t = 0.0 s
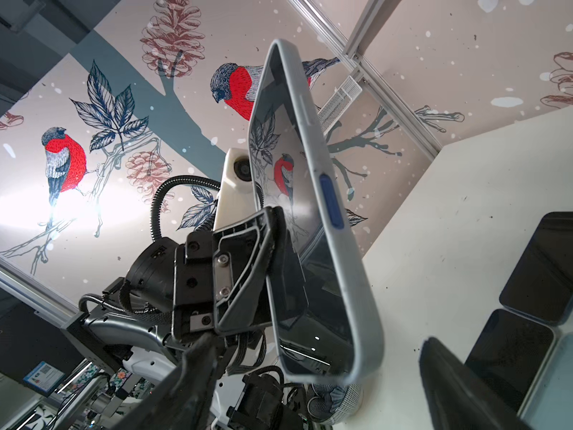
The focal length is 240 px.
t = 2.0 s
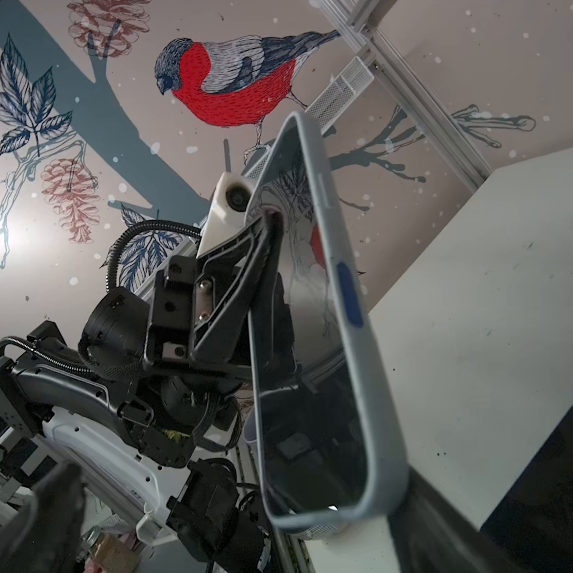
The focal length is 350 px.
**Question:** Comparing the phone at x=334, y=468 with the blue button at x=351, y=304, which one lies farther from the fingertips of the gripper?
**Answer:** the blue button

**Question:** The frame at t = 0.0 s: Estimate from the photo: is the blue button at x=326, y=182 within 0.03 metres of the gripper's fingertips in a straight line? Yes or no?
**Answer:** no

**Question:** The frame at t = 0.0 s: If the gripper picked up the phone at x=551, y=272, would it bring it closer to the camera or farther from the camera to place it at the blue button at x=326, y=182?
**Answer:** closer

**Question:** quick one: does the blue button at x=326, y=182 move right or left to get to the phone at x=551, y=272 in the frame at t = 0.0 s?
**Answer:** right

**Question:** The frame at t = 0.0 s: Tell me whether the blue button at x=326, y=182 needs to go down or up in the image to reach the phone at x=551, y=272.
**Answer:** down

